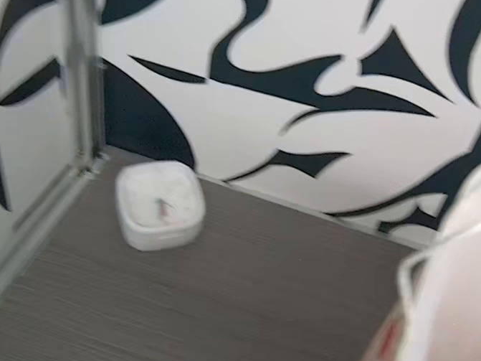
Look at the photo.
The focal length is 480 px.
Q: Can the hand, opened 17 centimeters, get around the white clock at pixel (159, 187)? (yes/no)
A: yes
